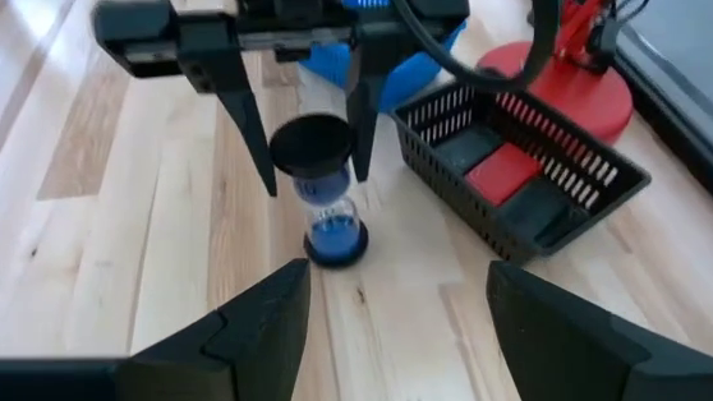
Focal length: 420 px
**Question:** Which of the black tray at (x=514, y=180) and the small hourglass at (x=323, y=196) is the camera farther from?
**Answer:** the black tray

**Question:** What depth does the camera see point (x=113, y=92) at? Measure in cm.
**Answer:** roughly 40.4 centimetres

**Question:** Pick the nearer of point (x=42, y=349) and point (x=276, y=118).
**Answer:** point (x=42, y=349)

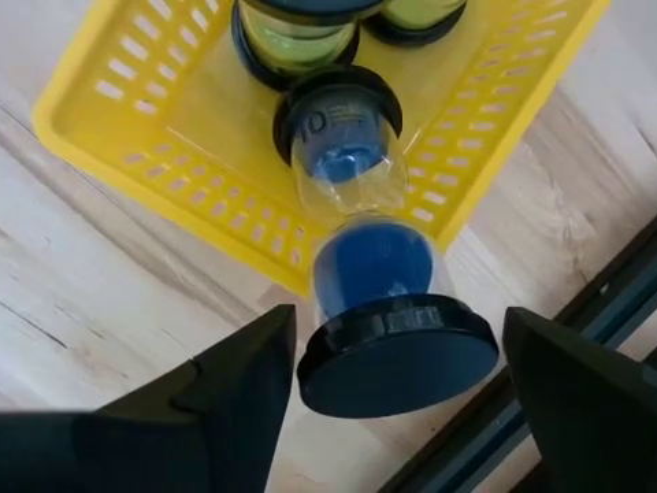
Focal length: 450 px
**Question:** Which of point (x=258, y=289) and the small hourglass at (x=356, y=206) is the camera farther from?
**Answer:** point (x=258, y=289)

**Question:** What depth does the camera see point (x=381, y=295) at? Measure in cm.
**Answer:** roughly 9.9 centimetres

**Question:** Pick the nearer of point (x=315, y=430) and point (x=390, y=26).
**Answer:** point (x=390, y=26)

